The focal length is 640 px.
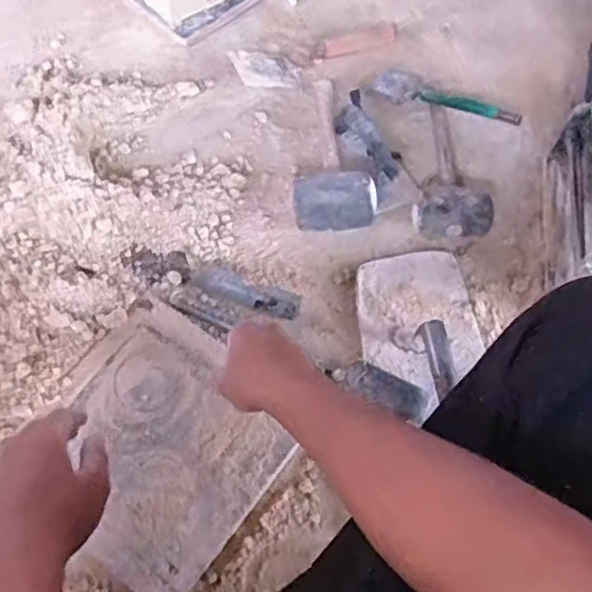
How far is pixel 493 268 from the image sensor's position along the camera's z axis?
2.539ft

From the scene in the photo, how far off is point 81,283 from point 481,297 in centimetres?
46.1

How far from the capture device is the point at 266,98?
906 mm

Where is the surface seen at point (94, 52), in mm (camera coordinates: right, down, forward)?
(-301, -363, 948)

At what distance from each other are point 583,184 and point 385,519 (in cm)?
53.4

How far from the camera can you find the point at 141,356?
2.286ft

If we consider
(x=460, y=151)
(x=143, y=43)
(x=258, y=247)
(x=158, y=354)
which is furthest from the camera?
(x=143, y=43)

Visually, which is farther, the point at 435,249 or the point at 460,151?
the point at 460,151

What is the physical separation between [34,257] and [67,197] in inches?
3.21

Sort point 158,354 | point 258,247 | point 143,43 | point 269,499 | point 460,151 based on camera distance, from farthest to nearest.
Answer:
point 143,43 > point 460,151 > point 258,247 > point 158,354 > point 269,499

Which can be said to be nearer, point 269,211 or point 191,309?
point 191,309

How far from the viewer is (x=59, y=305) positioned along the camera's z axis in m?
0.704

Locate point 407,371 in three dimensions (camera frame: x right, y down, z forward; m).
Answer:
(0.123, 0.084, 0.704)

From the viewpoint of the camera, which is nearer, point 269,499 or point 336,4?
point 269,499

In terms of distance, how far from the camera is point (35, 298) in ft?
2.328

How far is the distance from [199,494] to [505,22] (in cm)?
81.5

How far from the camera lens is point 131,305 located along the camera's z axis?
2.358ft

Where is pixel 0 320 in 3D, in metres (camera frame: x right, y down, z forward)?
(-0.335, 0.028, 0.720)

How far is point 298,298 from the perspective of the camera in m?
0.725

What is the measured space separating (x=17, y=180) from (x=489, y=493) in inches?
26.83

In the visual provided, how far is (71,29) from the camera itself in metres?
0.966

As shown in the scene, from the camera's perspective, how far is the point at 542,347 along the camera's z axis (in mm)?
374

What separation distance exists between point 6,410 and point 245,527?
276 mm
